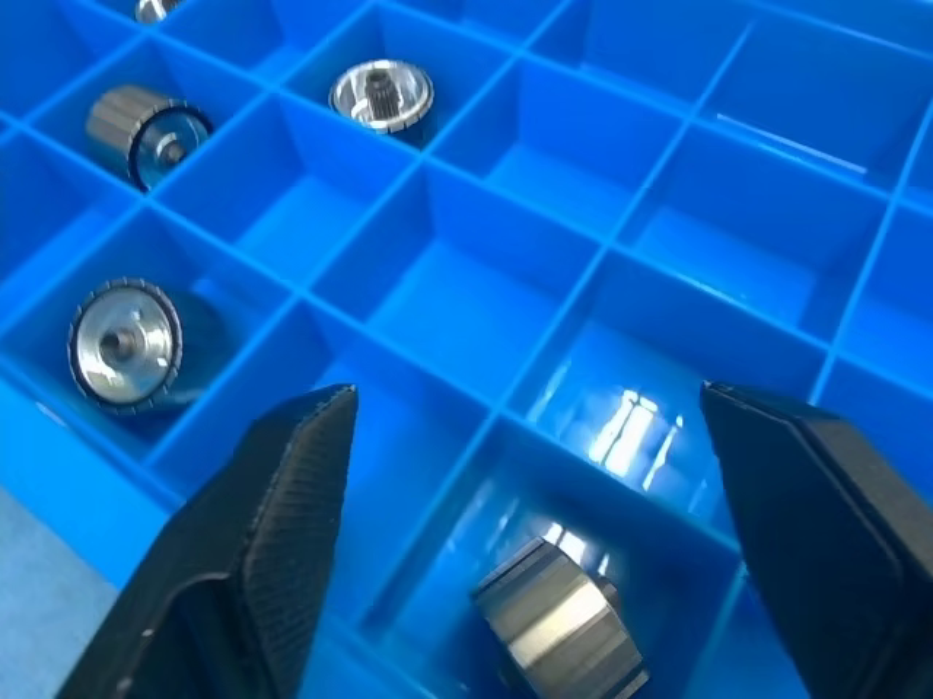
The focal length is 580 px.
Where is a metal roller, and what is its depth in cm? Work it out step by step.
Pixel: (143, 345)
Edges: (124, 413), (162, 290)
Apparent size = √((162 − 124)² + (413 − 290)²) = 129 px
True size ≈ 3.2 cm
Distance from the camera = focal length × true size ÷ apparent size = 580 × 3.2 ÷ 129 = 14.4 cm
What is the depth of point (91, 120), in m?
0.18
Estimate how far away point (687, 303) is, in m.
0.14
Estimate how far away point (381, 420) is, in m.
0.15
